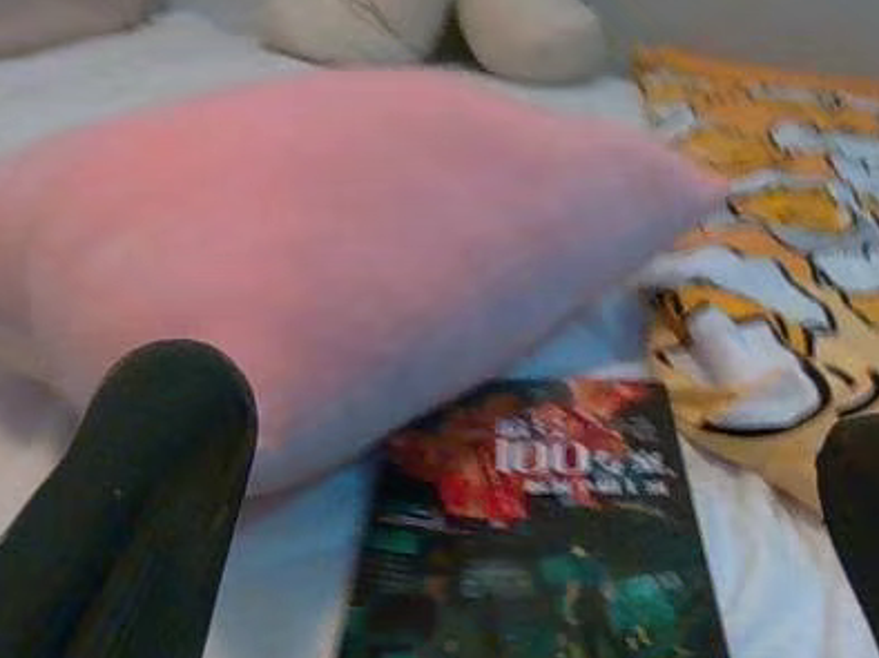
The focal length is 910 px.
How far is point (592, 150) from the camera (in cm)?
47.6
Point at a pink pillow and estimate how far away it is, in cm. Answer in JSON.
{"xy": [373, 235], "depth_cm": 36.7}
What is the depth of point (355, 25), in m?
1.188
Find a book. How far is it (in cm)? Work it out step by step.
Pixel: (532, 581)
Edges: (361, 542), (704, 555)
Size in pixels = sqrt((704 - 361)^2 + (555 - 542)^2) = 343 px
Physical size: about 13.8 cm
Distance from the camera = focal length * physical size / size in pixels = 910 * 13.8 / 343 = 36.6 cm
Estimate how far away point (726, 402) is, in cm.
44.3
